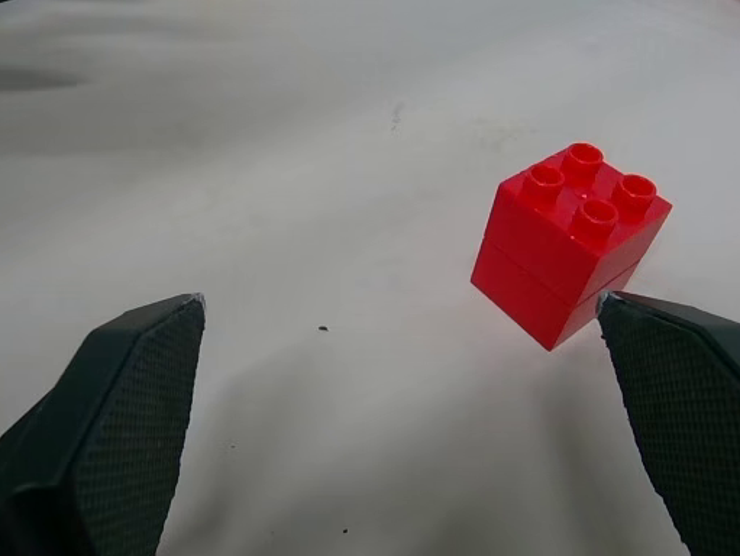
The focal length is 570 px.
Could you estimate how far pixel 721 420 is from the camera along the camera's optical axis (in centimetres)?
7.1

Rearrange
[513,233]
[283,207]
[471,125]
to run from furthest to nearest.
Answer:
[471,125], [283,207], [513,233]

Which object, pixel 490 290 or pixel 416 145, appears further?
pixel 416 145

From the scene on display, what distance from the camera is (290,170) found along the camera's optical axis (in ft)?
0.61

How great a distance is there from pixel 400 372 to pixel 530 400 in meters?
0.03

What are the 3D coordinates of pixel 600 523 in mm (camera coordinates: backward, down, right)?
(-112, 47, 44)

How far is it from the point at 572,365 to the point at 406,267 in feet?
0.16

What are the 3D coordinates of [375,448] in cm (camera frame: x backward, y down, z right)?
(-12.3, 3.6, 0.1)

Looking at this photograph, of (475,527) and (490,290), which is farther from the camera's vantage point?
(490,290)

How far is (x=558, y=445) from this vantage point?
0.12 meters

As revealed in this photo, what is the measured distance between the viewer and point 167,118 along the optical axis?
0.20 metres

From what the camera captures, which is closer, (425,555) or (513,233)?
(425,555)

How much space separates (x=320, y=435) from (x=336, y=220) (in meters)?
0.07

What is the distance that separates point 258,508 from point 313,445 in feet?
0.06

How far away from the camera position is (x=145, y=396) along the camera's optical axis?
0.237 feet

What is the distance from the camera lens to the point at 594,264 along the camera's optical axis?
0.410 ft

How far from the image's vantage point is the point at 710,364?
0.239 feet

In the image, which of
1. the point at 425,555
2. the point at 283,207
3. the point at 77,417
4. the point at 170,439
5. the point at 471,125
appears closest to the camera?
the point at 77,417

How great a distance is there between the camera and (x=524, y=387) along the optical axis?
13.6cm

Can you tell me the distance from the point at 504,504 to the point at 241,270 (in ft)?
0.29

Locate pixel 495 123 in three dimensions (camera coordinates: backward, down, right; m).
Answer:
(-0.212, -0.057, 0.047)

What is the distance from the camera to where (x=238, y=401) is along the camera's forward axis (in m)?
0.13

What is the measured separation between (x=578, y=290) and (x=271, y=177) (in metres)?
0.10
